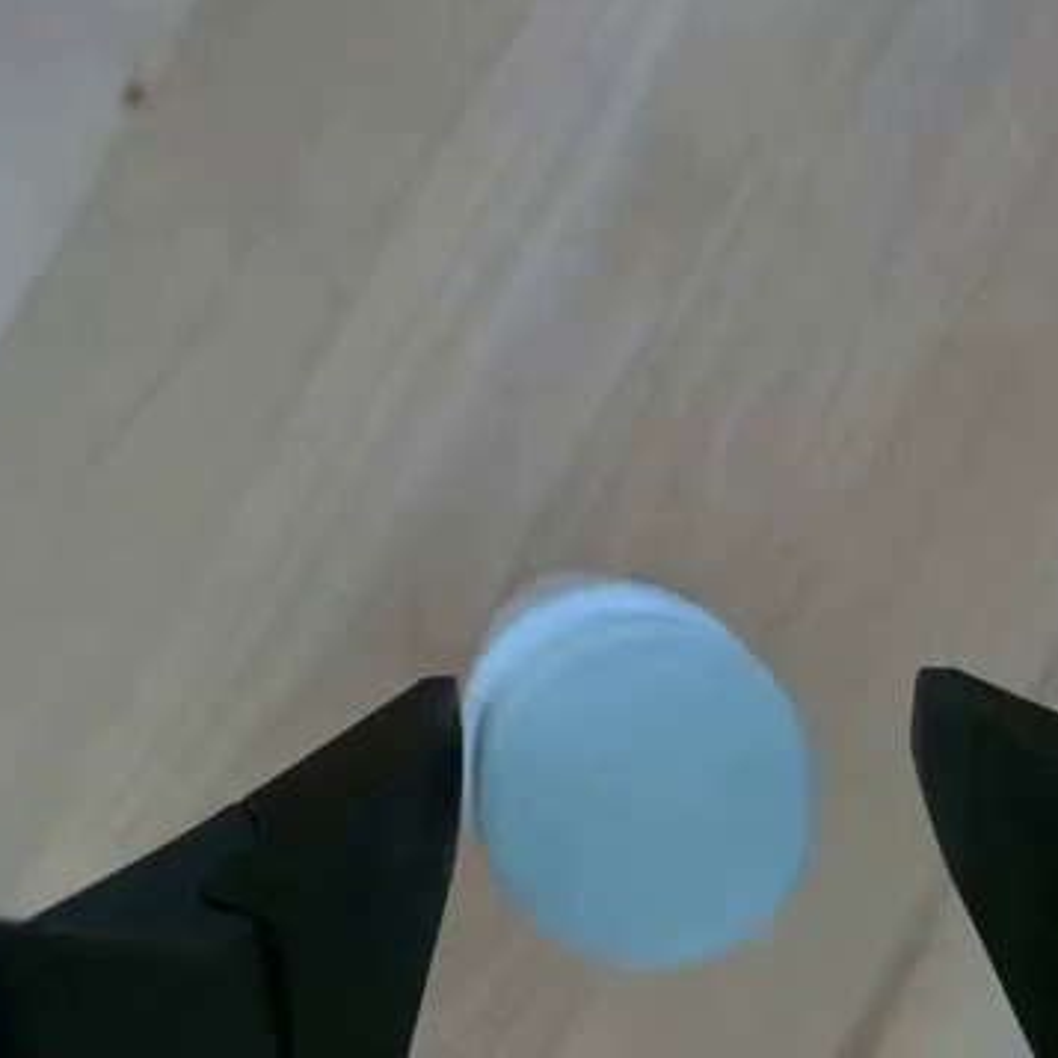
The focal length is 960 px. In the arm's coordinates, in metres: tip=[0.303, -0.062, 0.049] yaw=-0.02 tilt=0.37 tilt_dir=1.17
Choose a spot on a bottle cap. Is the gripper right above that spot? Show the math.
Bottle cap: pixel (638, 769)
Where the gripper would land: (680, 702)
Error right in the image ≈ -0.007 m
Error up in the image ≈ -0.004 m
Image right, in the arm's axes = (cos(yaw), sin(yaw)) = (cos(-0.02), sin(-0.02)) = (1.000, -0.020)
Image up, in the arm's axes = (-sin(yaw), cos(yaw)) = (0.020, 1.000)
Move = error right × image right + error up × image up = -0.007 × (1.000, -0.020) + (-0.004) × (0.020, 1.000) = (-0.007, -0.004) m
Goal = tip + move = (0.303, -0.062) + (-0.007, -0.004) = (0.296, -0.066) m
Length of the move = √((-0.007)² + (-0.004)²) = 0.008 m
Lined up (within 0.02 m)? 0.008 < 0.02, so yes
